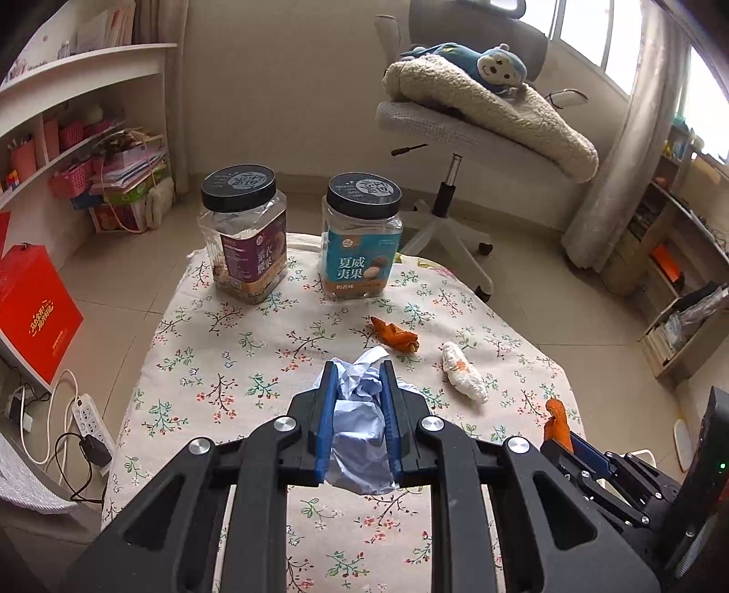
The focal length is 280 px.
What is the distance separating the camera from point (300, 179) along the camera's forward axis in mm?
1149

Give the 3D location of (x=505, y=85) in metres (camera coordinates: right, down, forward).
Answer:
(0.345, -0.510, 0.447)

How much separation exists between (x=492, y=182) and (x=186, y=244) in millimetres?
1343

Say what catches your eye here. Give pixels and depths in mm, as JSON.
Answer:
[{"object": "smaller curled orange peel", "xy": [395, 336], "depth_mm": 353}, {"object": "floral tablecloth", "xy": [255, 365], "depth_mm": 314}, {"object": "wadded white tissue", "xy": [464, 372], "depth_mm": 322}, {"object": "crumpled pale blue paper ball", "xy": [359, 424], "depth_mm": 96}, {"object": "swivel chair", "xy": [455, 122], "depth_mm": 477}]

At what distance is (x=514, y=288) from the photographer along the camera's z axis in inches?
37.68

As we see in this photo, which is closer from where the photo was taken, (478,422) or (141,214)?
(478,422)

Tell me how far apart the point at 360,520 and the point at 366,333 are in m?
0.23

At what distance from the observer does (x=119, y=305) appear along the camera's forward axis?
0.63m

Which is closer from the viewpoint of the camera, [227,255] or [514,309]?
[227,255]

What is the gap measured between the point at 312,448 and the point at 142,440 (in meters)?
0.29

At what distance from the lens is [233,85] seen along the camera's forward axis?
0.79 metres

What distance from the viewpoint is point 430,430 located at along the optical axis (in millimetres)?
74

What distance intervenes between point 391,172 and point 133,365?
1189 millimetres

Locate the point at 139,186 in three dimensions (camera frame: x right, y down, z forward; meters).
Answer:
(-0.819, -0.433, 0.745)

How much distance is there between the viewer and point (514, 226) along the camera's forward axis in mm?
1296

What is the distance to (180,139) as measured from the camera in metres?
0.85

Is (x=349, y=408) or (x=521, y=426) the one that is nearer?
(x=349, y=408)

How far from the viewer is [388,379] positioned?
10.4 centimetres
